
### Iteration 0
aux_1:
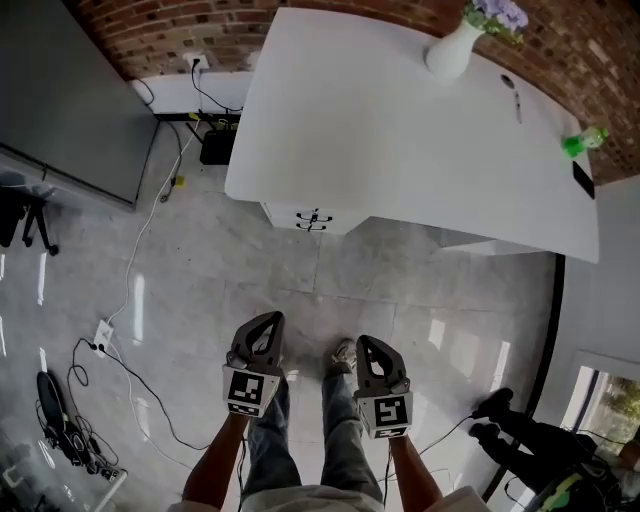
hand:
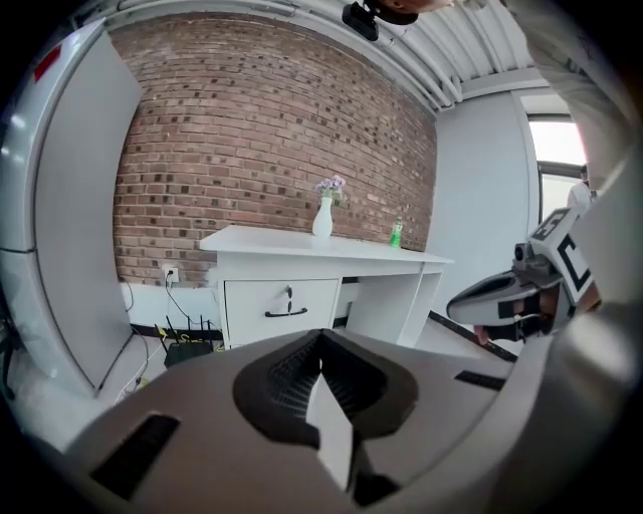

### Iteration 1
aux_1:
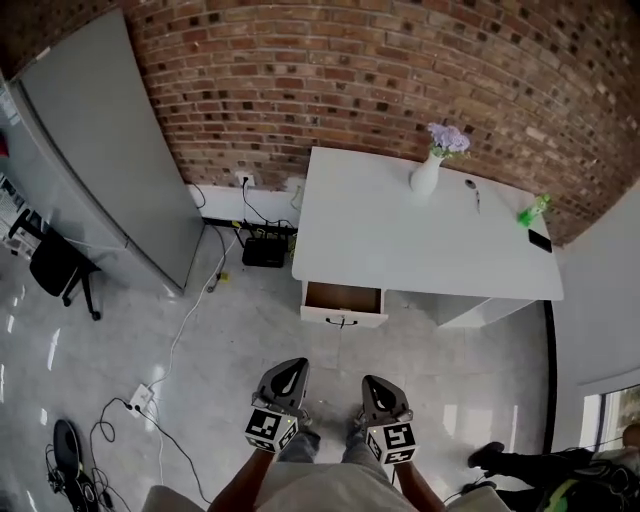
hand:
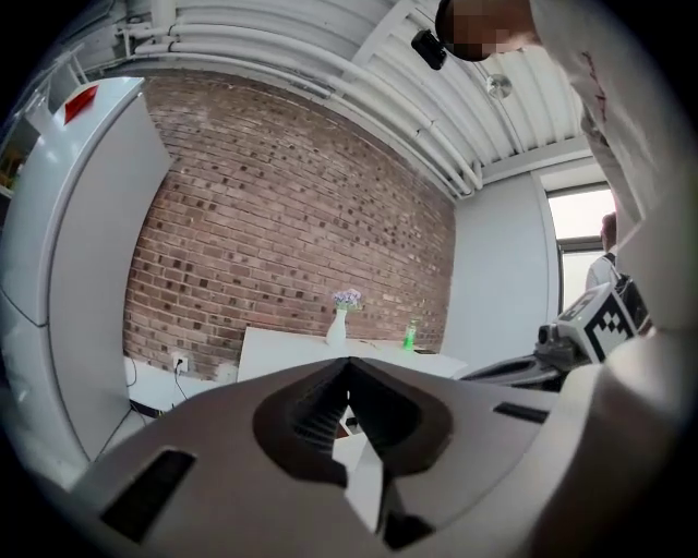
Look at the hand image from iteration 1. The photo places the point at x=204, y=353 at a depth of 68 centimeters.

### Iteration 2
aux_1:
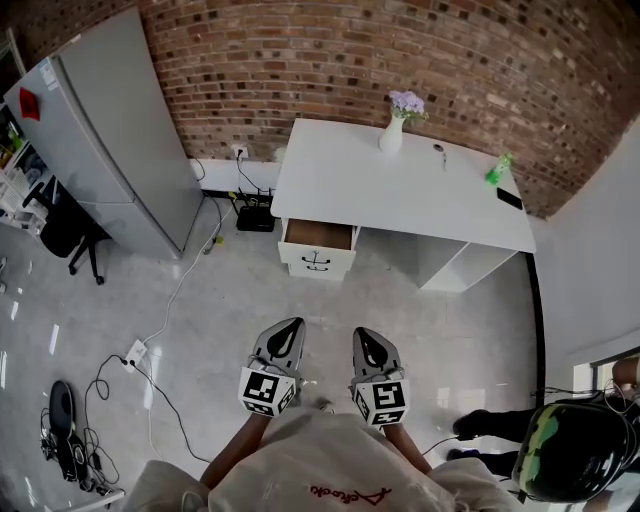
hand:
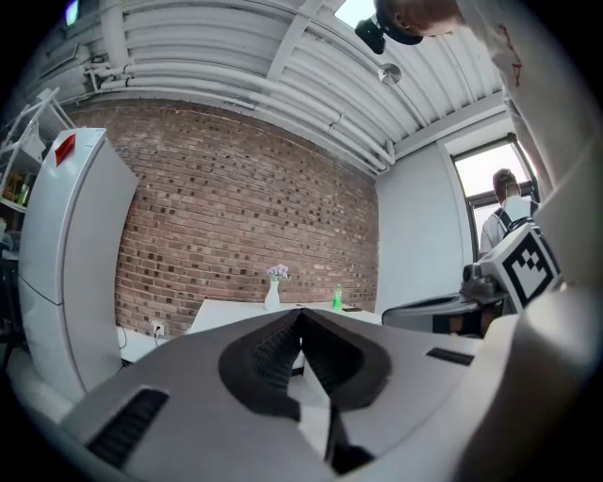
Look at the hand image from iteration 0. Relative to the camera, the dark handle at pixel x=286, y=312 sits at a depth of 38 centimeters.
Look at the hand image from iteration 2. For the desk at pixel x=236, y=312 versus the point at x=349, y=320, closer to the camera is the point at x=349, y=320.
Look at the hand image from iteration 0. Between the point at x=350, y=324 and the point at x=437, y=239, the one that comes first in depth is the point at x=350, y=324.
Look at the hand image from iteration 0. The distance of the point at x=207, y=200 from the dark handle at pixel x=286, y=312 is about 74 centimeters.
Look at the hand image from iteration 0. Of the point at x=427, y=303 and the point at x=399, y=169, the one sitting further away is the point at x=399, y=169.
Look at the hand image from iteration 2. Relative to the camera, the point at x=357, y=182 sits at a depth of 184 centimeters.
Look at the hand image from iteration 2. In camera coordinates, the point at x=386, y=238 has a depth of 180 centimeters.
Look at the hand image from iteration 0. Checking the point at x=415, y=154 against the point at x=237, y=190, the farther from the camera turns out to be the point at x=415, y=154.
